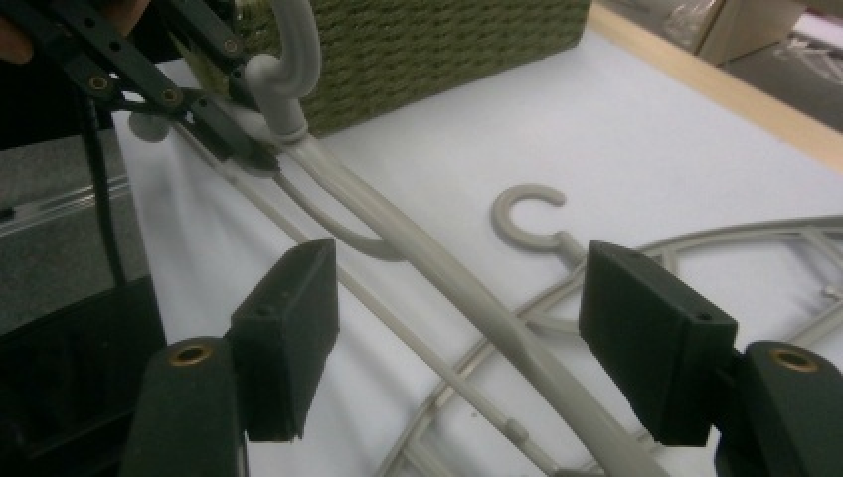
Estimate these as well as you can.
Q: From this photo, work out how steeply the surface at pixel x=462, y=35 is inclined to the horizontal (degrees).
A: 90°
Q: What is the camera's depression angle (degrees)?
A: 52°
